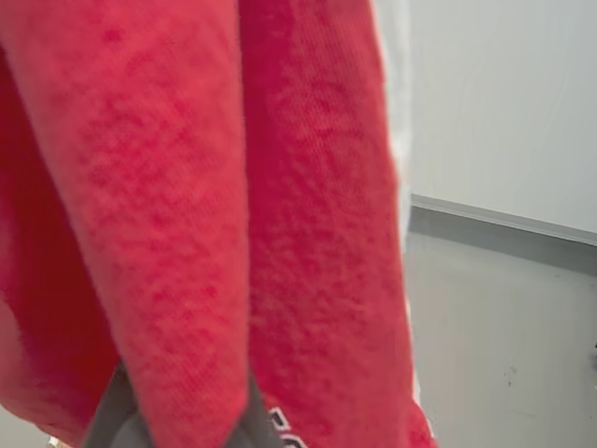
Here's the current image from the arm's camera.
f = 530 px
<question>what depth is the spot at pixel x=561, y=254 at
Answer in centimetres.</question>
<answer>90.2 cm</answer>
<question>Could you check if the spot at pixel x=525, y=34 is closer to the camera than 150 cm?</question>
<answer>Yep</answer>
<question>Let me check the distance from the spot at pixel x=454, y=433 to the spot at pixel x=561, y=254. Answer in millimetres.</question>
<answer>398 mm</answer>
